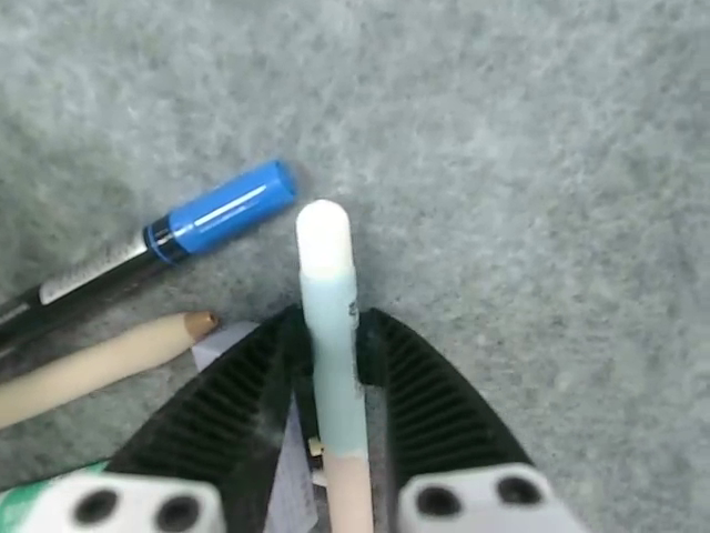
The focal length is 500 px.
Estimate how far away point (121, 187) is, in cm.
12.2
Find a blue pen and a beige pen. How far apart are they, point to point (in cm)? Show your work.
Blue pen: pixel (223, 213), depth ≈ 11.5 cm
Beige pen: pixel (153, 343), depth ≈ 12.8 cm
Offset in the image plane ≈ 3.8 cm
Depth offset = 12.8 - 11.5 = 1.3 cm
Distance = √(offset in the image plane² + depth offset²) = √(3.8² + 1.3²) = 4.0 cm
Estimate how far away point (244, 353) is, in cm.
11.0
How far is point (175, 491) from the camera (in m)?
0.074
